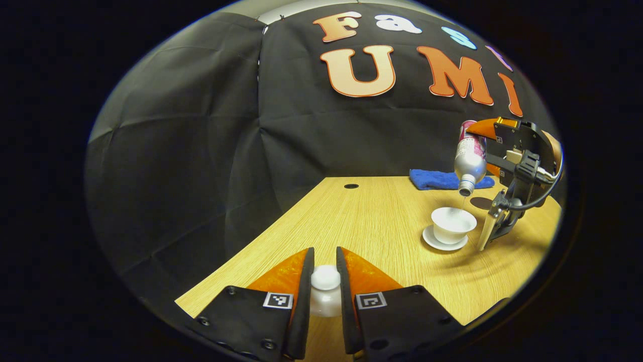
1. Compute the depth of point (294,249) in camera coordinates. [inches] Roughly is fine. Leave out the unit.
11
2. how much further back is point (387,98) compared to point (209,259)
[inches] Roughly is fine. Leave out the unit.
6
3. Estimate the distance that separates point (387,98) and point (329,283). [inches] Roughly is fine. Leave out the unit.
27
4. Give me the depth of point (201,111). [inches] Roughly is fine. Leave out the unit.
13
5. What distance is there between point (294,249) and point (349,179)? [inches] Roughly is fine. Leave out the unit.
19
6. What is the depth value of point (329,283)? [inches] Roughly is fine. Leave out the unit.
3
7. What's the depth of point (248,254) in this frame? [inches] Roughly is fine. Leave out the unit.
10
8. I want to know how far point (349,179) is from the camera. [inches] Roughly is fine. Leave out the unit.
27
